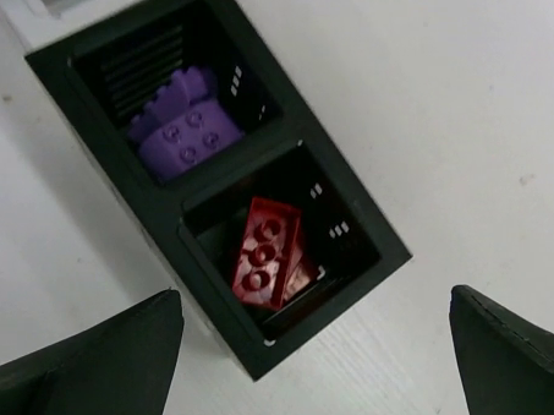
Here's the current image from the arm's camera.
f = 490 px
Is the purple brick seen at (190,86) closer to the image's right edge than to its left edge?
no
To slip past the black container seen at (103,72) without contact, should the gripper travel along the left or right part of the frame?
right
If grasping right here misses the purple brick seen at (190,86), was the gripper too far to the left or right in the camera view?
right
